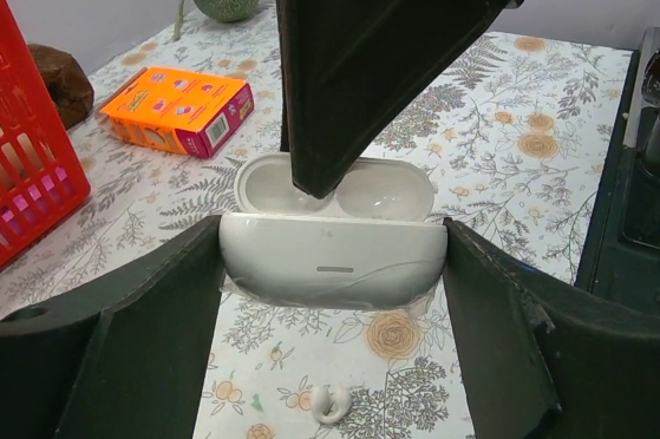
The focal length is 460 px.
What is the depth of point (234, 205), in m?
0.464
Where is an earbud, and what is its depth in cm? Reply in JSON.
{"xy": [331, 405], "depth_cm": 31.1}
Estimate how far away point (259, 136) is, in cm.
54.3
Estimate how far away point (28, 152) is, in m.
0.418
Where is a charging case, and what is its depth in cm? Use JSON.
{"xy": [357, 248], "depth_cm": 12.6}
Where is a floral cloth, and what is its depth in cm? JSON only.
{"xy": [509, 132], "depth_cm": 49.8}
